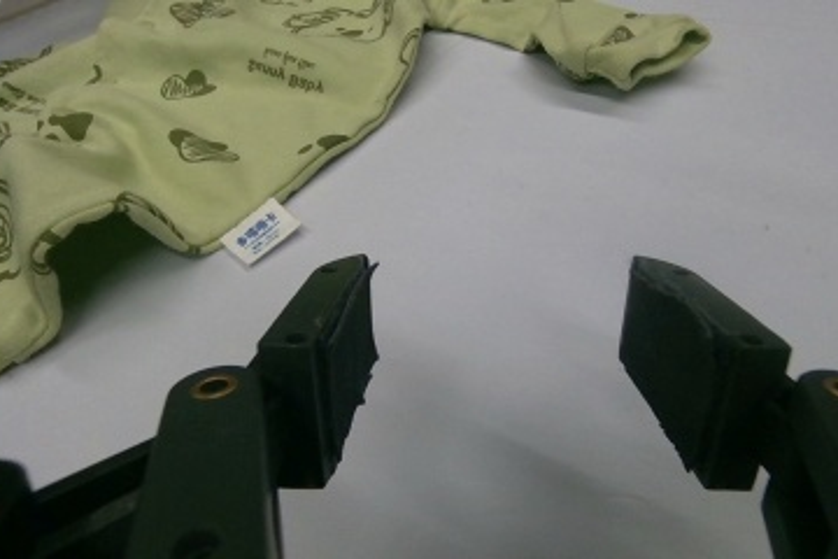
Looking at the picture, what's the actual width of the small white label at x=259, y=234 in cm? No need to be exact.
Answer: about 3 cm
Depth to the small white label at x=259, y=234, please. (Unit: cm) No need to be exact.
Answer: about 19 cm
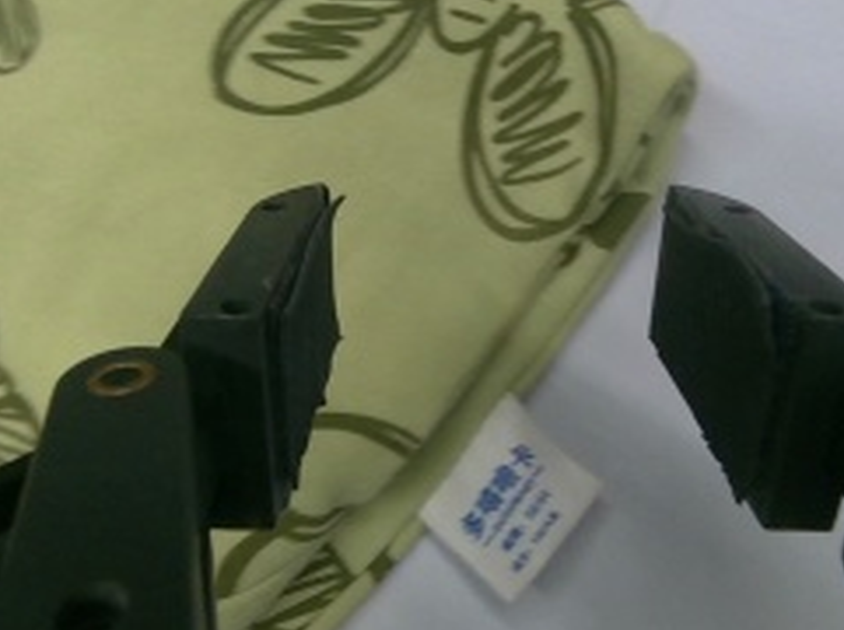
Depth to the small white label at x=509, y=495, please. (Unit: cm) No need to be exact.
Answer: about 13 cm
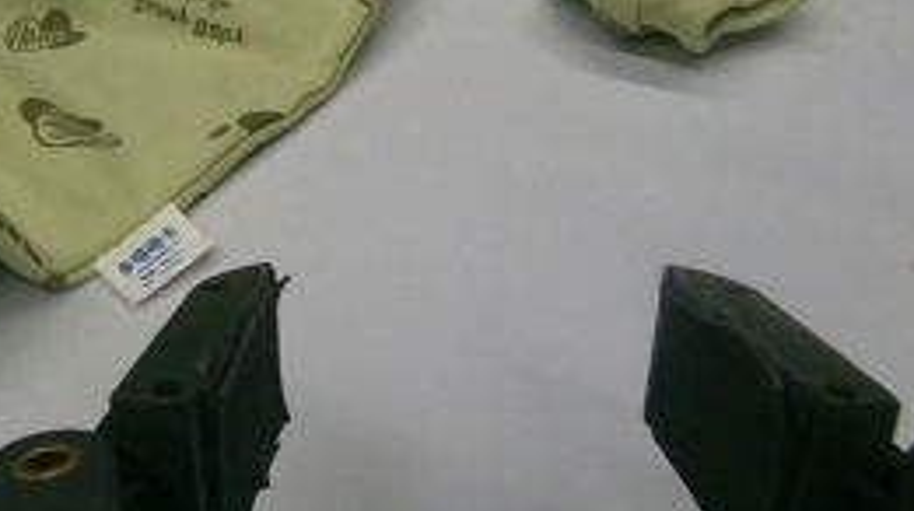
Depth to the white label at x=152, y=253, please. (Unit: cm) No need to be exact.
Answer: about 19 cm
